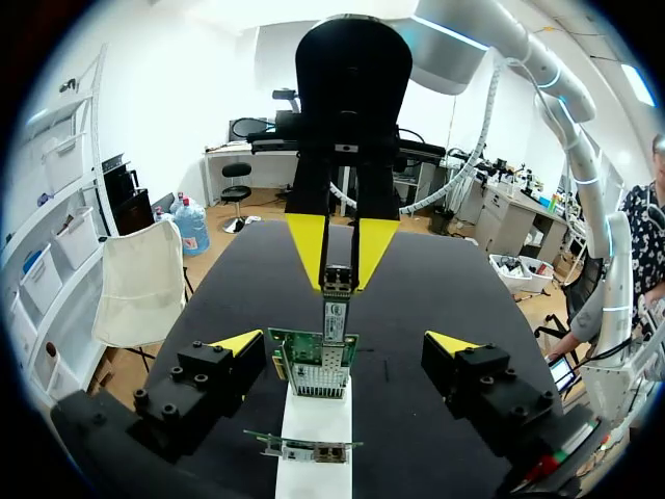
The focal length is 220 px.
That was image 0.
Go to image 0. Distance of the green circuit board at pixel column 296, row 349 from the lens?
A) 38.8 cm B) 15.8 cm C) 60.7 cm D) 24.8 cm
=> B
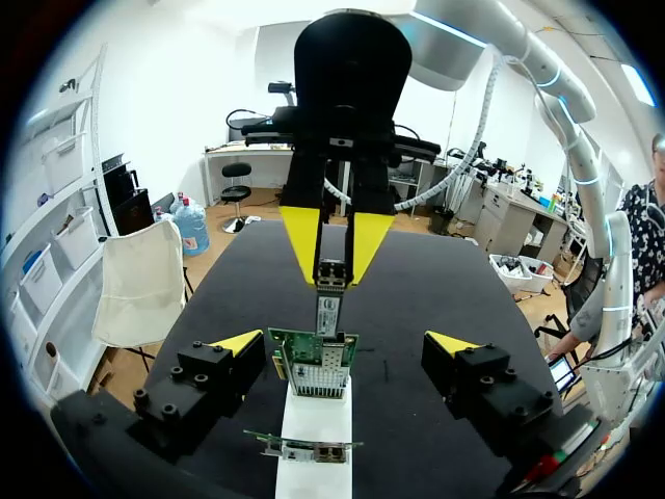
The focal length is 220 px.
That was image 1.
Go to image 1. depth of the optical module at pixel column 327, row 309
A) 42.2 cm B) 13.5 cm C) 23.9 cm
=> B
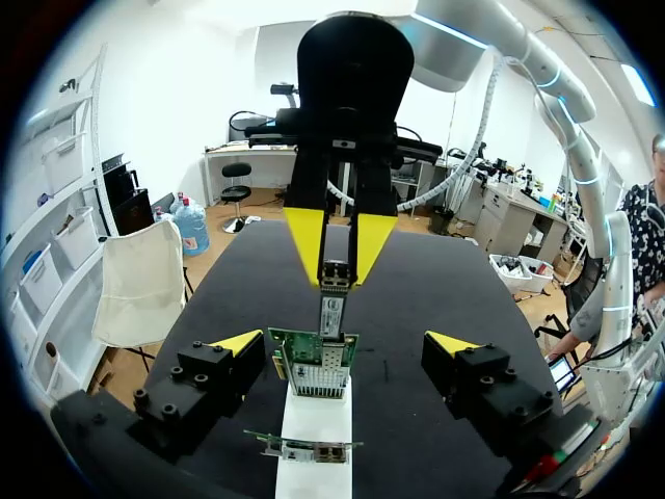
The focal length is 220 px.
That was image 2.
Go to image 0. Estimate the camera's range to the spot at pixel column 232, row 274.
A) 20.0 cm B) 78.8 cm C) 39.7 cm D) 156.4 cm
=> C
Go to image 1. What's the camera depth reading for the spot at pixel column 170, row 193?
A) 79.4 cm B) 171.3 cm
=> B
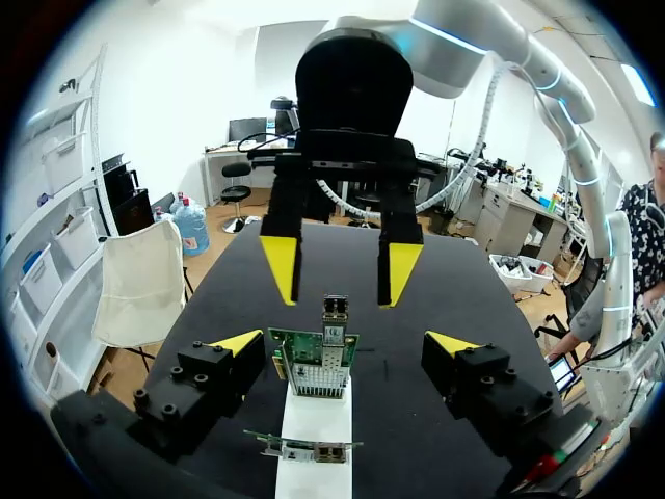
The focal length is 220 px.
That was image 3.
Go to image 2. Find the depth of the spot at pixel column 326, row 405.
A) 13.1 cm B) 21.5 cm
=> B
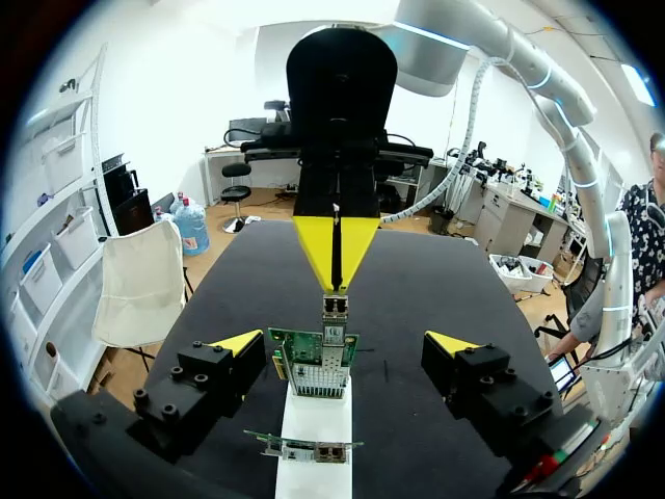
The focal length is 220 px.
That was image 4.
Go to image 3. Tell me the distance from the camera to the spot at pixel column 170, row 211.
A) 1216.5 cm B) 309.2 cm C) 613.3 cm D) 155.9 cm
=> D
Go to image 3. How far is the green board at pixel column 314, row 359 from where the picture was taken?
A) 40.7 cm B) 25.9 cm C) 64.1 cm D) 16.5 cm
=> D
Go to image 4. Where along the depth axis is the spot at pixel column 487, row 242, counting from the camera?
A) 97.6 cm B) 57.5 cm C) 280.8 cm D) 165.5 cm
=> D
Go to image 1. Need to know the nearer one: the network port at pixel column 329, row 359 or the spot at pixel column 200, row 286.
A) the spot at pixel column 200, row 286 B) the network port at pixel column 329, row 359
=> B
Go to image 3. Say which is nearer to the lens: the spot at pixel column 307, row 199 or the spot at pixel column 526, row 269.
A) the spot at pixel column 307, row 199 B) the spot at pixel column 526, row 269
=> A
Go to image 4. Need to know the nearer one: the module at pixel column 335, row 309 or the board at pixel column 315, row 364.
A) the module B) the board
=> A
